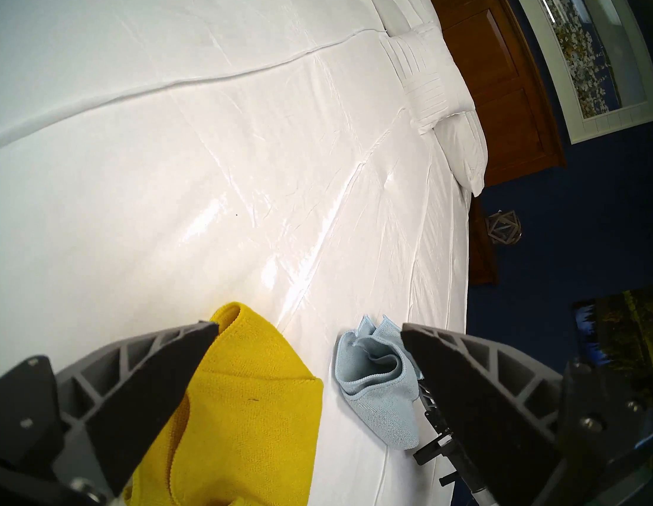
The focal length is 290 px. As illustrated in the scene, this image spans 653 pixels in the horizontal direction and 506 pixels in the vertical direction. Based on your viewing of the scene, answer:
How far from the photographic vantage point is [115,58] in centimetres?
16.3

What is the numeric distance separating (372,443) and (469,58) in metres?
1.886

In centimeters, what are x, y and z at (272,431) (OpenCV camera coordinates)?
(-3.5, 12.1, 18.3)

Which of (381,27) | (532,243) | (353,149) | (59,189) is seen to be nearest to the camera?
(59,189)

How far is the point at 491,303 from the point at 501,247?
0.446m

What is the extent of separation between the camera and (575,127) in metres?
1.472

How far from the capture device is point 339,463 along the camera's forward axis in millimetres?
264

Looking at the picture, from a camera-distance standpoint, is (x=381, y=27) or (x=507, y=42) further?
(x=507, y=42)

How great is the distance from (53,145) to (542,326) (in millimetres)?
1949

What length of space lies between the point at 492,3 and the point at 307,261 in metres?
1.836

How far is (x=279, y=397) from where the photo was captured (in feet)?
0.627

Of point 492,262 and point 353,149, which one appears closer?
point 353,149

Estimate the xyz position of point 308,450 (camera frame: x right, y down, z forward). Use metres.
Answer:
(-0.012, 0.147, 0.202)

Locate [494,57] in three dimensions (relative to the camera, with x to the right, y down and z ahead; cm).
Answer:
(92.7, -106.5, 139.3)

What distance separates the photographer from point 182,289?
0.572ft

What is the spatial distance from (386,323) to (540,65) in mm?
1851

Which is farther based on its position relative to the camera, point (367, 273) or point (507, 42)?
point (507, 42)

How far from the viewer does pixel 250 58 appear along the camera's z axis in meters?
0.314

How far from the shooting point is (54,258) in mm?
119

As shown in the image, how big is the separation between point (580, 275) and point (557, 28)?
1.371m

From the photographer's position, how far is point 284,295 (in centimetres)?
25.6

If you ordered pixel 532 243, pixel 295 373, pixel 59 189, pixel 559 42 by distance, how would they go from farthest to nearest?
1. pixel 532 243
2. pixel 559 42
3. pixel 295 373
4. pixel 59 189

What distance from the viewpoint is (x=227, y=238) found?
8.47 inches
